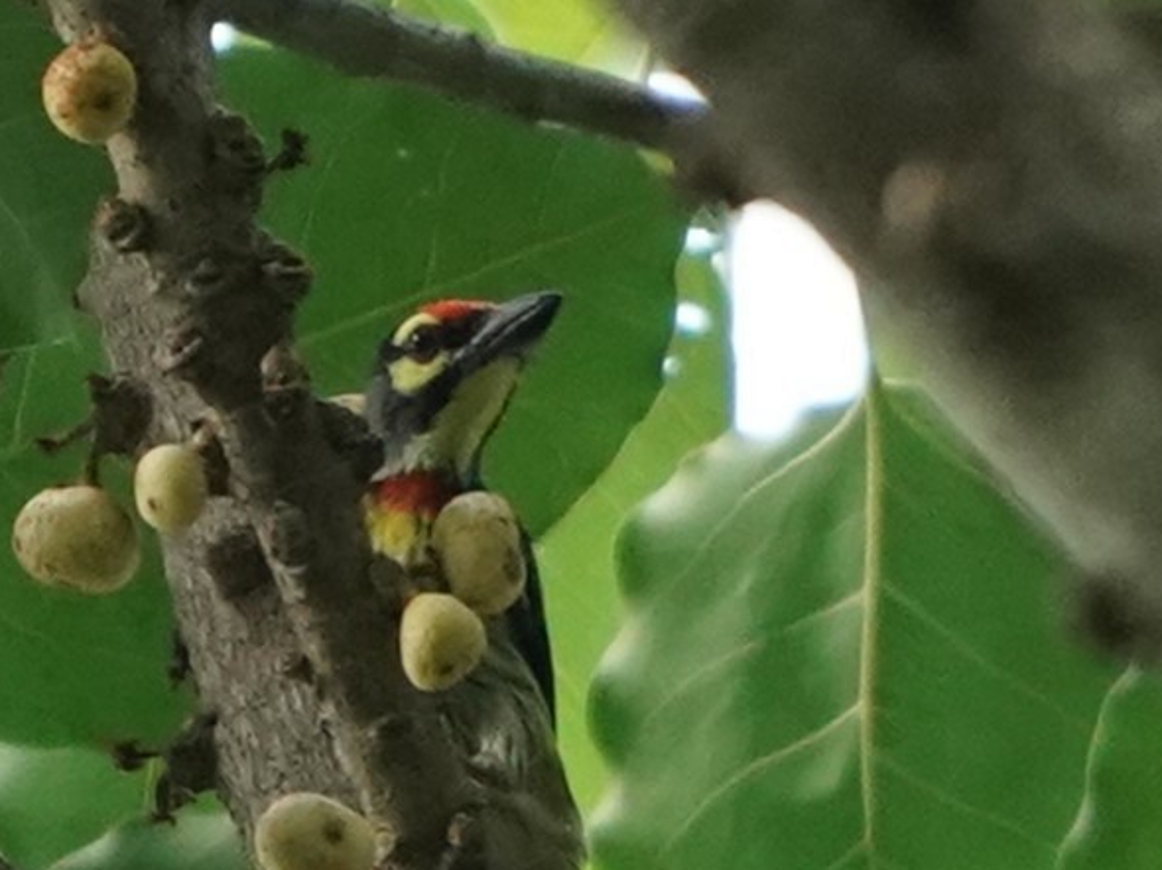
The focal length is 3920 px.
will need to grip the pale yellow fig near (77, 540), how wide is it My estimate is 1.7 centimeters.
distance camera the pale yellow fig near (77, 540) The camera is 52.2 centimeters from the pale yellow fig near (77, 540).
